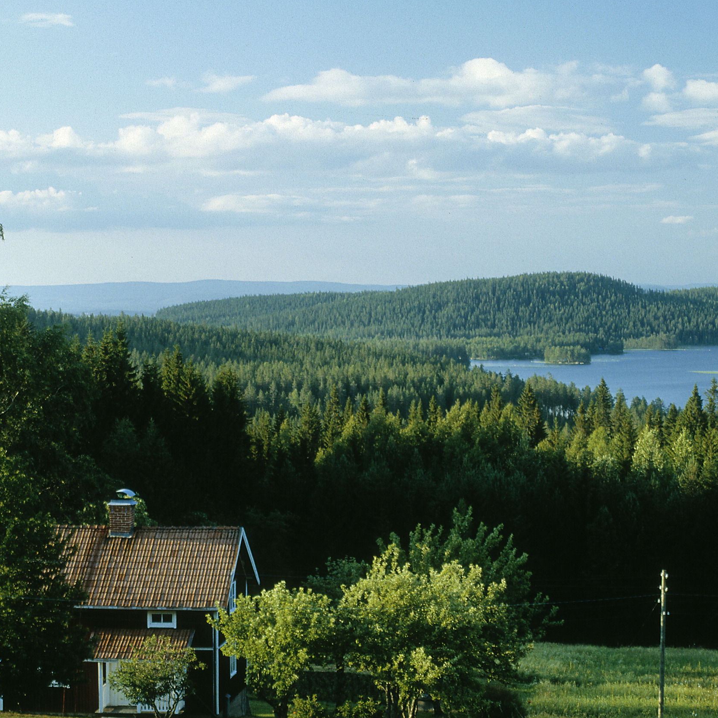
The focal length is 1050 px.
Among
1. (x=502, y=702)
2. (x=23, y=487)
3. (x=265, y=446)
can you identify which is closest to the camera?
(x=23, y=487)

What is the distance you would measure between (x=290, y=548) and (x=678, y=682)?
33880 millimetres

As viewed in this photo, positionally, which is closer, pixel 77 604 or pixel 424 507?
pixel 77 604

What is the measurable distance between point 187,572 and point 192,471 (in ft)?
92.9

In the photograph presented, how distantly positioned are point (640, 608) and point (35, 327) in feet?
167

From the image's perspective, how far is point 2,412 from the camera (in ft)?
109

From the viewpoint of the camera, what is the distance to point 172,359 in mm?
70809

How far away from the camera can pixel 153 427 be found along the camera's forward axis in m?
61.3

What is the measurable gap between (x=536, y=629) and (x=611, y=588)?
15485 mm

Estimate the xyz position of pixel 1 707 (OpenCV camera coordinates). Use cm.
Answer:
(-1304, 1276, 3889)

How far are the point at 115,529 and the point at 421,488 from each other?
113ft

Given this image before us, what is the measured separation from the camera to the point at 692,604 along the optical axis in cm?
7156

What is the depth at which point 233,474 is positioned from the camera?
229 ft

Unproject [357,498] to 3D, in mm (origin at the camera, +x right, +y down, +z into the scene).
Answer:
(-80, 9774, 73010)

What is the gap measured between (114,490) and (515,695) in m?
17.2

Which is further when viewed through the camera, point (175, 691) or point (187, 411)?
point (187, 411)

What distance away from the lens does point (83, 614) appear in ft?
128

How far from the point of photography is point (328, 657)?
30.3 m

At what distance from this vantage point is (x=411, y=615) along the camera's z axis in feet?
98.4

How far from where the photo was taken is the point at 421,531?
5599 centimetres

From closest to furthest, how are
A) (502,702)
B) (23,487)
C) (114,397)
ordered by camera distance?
(23,487), (502,702), (114,397)

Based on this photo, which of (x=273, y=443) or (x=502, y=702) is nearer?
(x=502, y=702)

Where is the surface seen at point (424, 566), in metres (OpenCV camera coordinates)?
(2.75, 8.71, 43.76)
